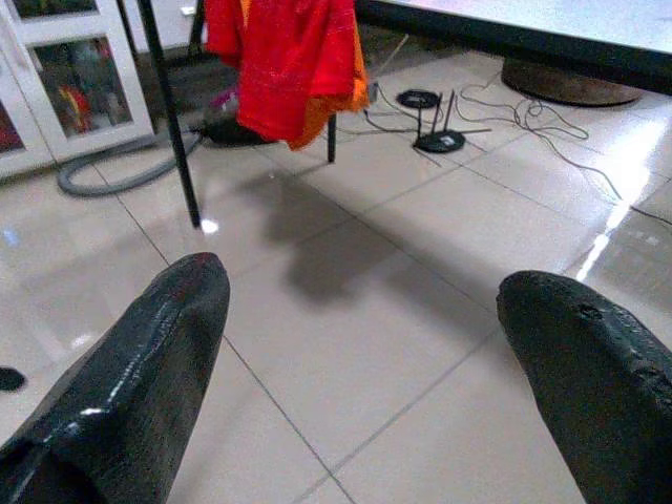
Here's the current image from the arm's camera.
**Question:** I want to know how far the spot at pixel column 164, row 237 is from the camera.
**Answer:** around 115.4 cm

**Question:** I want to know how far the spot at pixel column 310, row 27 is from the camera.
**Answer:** around 48.0 cm

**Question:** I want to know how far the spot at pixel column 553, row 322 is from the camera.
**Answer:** around 8.2 cm

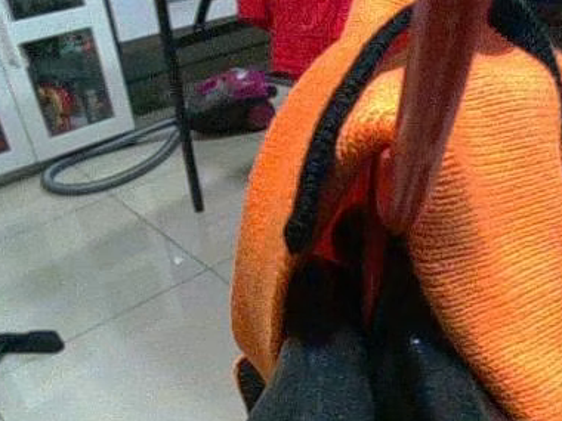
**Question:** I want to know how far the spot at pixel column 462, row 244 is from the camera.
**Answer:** around 7.0 cm

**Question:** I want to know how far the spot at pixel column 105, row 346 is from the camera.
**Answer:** around 121.4 cm

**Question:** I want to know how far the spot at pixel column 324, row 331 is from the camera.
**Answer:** around 7.4 cm

